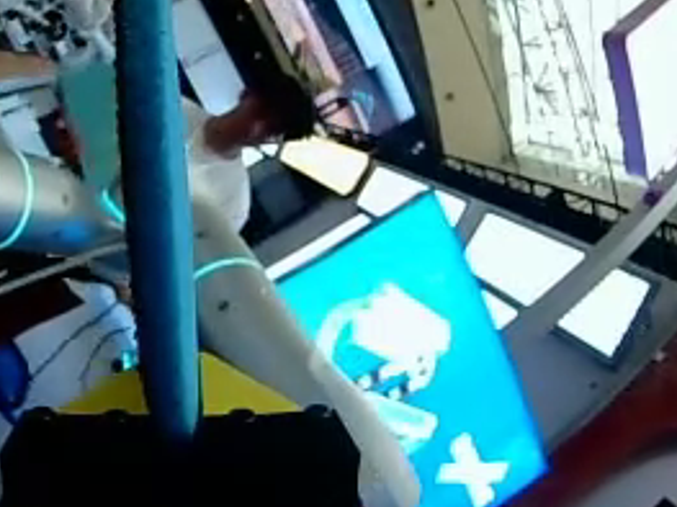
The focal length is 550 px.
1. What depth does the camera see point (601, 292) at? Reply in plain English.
The distance from the camera to point (601, 292) is 9.0 ft.
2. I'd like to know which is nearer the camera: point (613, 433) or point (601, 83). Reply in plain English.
Comparing how far point (613, 433) and point (601, 83) are from the camera, the nearer is point (613, 433).
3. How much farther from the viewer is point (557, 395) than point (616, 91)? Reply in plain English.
In this image, point (557, 395) is behind point (616, 91) by roughly 2.1 ft.
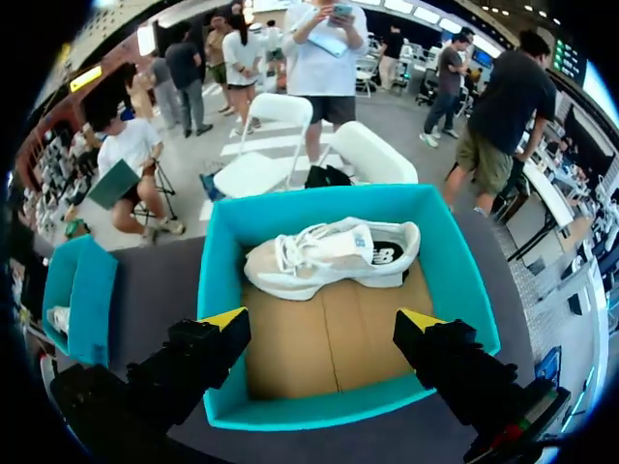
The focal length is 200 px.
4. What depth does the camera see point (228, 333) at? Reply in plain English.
The distance from the camera to point (228, 333) is 0.3 ft.
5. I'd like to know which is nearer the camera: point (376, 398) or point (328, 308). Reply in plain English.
Comparing how far point (376, 398) and point (328, 308) are from the camera, the nearer is point (376, 398).
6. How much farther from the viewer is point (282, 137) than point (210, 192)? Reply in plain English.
In this image, point (282, 137) is behind point (210, 192) by roughly 2.2 ft.
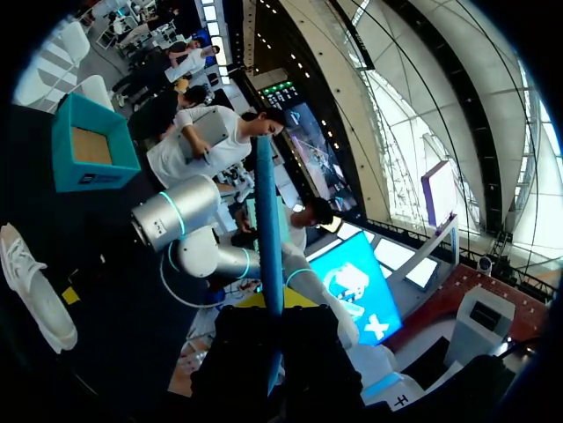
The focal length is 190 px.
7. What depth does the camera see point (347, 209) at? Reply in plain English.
The distance from the camera to point (347, 209) is 22.4 ft.
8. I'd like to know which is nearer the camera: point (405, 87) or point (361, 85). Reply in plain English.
Comparing how far point (405, 87) and point (361, 85) are from the camera, the nearer is point (405, 87).
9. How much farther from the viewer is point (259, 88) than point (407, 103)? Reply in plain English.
In this image, point (259, 88) is behind point (407, 103) by roughly 8.2 ft.
